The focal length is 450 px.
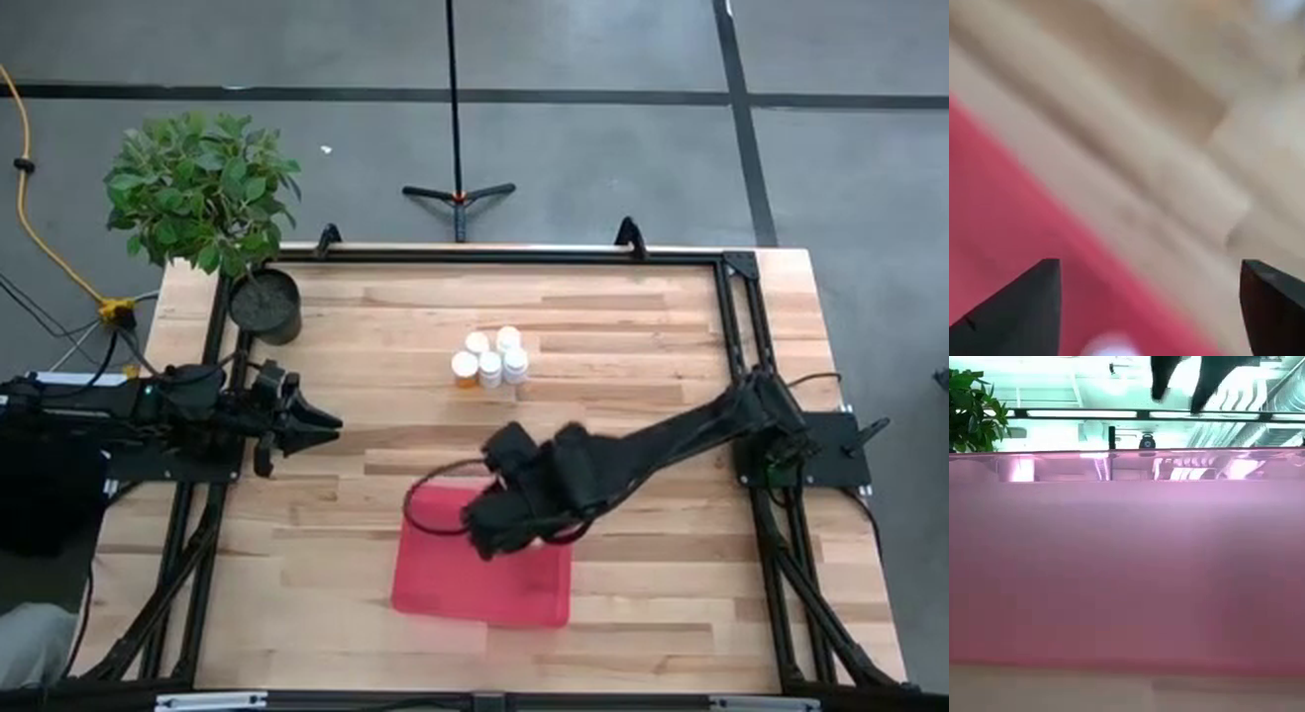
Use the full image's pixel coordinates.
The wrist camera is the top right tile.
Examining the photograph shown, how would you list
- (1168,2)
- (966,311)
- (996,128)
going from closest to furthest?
1. (966,311)
2. (996,128)
3. (1168,2)

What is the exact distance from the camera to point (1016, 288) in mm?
87

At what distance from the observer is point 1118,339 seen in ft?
0.91

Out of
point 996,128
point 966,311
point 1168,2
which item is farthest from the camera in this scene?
point 1168,2

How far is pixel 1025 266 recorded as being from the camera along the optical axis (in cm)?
28.2

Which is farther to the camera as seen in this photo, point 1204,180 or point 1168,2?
point 1168,2

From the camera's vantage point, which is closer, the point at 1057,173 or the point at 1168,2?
the point at 1057,173

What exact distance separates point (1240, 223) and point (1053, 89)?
0.15m

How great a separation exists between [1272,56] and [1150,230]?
0.15 m

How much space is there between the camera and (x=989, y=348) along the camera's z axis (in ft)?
0.20

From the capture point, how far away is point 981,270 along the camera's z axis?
279 millimetres

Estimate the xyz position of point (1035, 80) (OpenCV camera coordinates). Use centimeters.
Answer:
(-6.2, -6.5, 30.3)

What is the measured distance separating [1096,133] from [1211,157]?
0.258 ft

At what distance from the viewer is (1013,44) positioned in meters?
0.31

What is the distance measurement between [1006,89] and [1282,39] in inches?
7.66

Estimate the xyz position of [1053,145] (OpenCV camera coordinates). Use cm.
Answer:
(-4.9, -2.1, 29.7)

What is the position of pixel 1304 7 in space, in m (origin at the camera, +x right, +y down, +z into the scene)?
(0.124, -0.119, 0.321)

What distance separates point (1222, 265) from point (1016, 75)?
18.7 centimetres

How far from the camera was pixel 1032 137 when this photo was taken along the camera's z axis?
0.30m

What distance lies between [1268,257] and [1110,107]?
0.473 feet

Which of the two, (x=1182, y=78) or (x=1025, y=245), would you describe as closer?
(x=1025, y=245)

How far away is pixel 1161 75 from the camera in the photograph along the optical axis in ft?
1.02

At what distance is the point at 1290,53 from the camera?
0.32m
